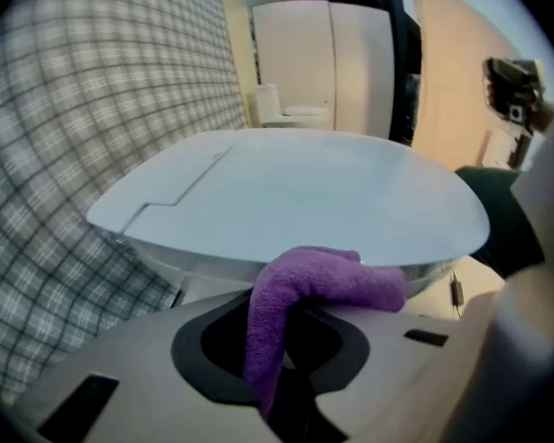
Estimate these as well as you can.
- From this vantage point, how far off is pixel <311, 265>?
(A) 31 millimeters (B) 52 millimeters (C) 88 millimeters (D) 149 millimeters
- (C) 88 millimeters
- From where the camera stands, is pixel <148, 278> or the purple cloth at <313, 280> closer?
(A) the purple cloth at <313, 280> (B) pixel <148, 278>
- (A) the purple cloth at <313, 280>
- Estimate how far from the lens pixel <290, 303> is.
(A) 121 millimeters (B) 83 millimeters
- (B) 83 millimeters
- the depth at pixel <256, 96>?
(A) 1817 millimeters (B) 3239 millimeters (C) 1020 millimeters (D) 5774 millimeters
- (C) 1020 millimeters
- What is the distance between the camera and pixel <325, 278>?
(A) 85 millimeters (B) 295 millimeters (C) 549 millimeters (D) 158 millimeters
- (A) 85 millimeters
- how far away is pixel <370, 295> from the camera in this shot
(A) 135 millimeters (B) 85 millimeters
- (B) 85 millimeters
